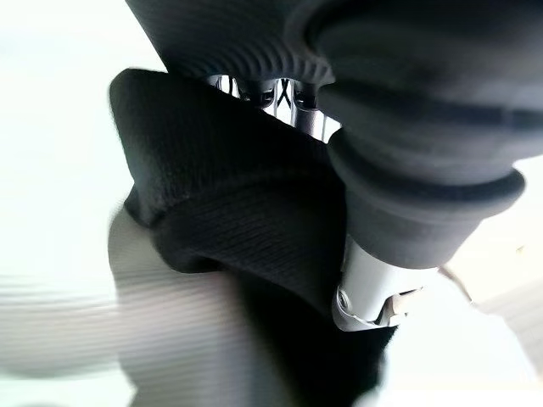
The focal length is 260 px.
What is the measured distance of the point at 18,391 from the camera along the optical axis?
0.09 m

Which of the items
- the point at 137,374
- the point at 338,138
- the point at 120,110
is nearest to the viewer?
the point at 338,138

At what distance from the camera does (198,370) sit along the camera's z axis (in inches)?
4.86

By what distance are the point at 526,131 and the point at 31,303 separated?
0.511ft

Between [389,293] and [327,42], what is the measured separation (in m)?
0.06

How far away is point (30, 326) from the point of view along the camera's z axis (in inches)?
3.88

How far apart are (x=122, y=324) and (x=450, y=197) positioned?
0.418 feet

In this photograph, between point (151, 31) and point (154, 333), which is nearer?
point (151, 31)

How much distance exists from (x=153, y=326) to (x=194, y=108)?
9.4 centimetres

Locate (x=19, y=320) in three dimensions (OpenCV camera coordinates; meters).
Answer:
(-0.099, 0.038, 0.098)

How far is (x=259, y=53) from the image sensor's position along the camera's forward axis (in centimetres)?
7.0

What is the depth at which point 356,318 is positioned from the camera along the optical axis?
0.08m

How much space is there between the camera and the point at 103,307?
0.369 ft

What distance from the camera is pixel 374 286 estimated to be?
2.70 inches

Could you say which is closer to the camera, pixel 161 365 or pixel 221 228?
pixel 221 228

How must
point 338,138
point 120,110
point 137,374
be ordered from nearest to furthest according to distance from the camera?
1. point 338,138
2. point 120,110
3. point 137,374

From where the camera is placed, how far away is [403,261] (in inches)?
2.56

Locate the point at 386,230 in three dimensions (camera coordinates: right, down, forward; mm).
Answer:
(24, 2, 62)

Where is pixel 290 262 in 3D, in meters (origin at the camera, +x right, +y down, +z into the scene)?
(0.003, 0.012, 0.076)

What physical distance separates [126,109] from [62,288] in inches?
3.19

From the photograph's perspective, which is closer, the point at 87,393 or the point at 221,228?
the point at 221,228

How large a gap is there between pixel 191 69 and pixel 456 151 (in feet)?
0.26

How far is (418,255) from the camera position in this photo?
2.50 inches
